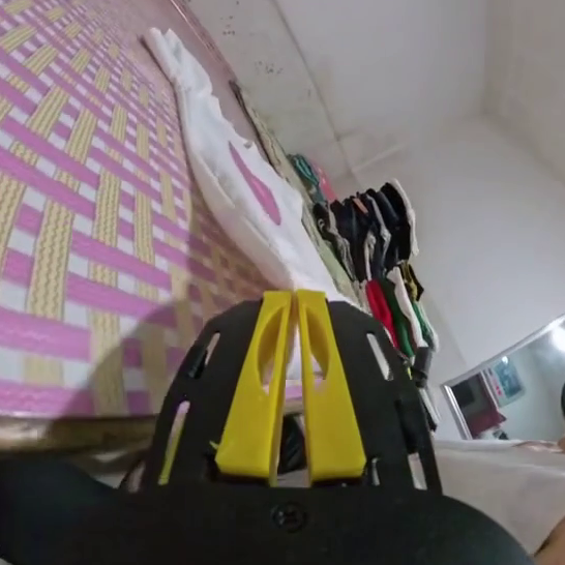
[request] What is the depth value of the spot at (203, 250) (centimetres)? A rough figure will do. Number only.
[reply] 24
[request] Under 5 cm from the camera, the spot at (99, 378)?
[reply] No
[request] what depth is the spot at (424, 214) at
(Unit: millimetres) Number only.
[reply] 2202
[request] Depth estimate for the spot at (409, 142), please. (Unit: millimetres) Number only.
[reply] 2382
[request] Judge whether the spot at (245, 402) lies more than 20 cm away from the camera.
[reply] No
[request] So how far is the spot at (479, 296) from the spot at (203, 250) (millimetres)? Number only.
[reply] 2235
